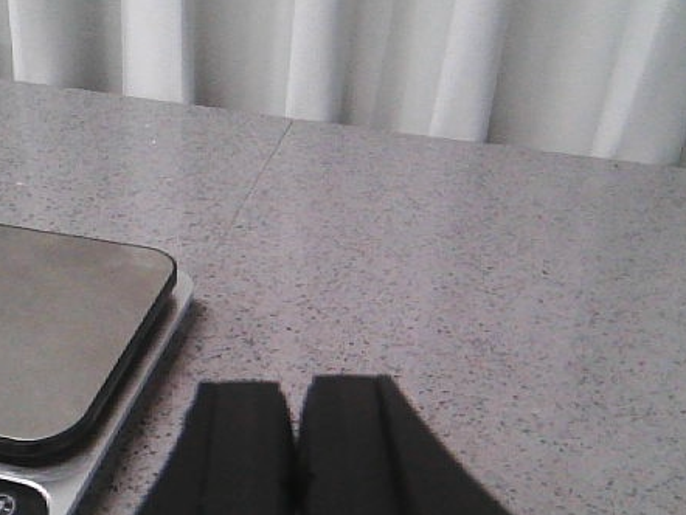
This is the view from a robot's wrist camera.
1. In this photo, does the spot at pixel (314, 388) lie less than 2 in from the point the shot was taken from?
no
2. Could you check which is nearer to the camera, the spot at pixel (326, 13) or the spot at pixel (171, 404)?
Pretty sure it's the spot at pixel (171, 404).
3. Please give distance of the spot at pixel (114, 278) from the spot at pixel (326, 13).
About 14.2 in, straight-line.
